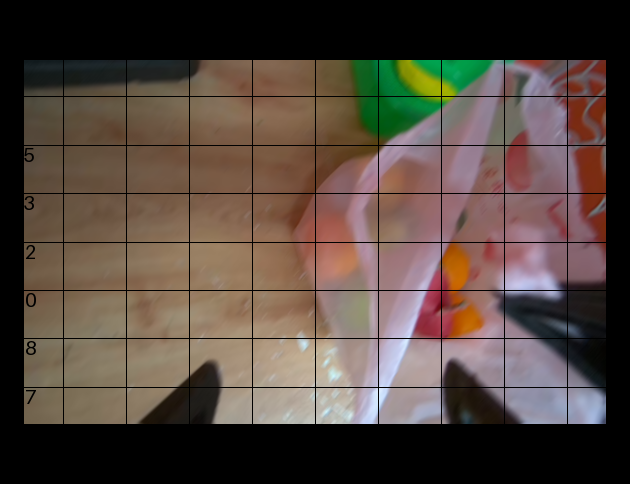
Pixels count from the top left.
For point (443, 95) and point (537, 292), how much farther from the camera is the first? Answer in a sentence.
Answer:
In this image, point (443, 95) is behind point (537, 292) by roughly 0.349 metres.
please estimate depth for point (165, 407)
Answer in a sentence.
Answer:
Seen from the camera, point (165, 407) lies at a depth of 0.074 metres.
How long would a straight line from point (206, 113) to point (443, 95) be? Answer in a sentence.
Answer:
As the crow flies, point (206, 113) to point (443, 95) is 0.442 metres.
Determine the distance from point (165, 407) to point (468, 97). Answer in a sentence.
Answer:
A straight line from point (165, 407) to point (468, 97) would be 0.231 metres long.
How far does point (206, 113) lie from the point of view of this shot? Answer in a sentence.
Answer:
Point (206, 113) has a depth from the camera of 0.313 metres.
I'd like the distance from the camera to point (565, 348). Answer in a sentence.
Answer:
Point (565, 348) lies at roughly 0.122 metres from the camera.
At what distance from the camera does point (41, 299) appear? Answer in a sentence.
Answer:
Looking through the camera, point (41, 299) is about 0.228 metres away.
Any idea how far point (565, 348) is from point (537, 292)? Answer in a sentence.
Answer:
As the crow flies, point (565, 348) to point (537, 292) is 0.033 metres.
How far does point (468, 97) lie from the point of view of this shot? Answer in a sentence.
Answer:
Seen from the camera, point (468, 97) lies at a depth of 0.169 metres.
